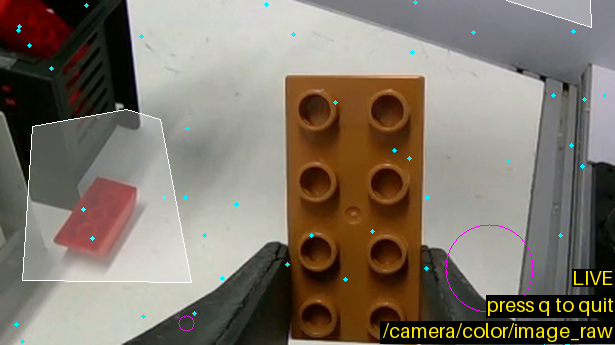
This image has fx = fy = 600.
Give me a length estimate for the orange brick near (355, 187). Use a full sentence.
The longest visible dimension of the orange brick near (355, 187) is 6.1 cm.
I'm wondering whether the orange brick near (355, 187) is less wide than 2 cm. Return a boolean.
false
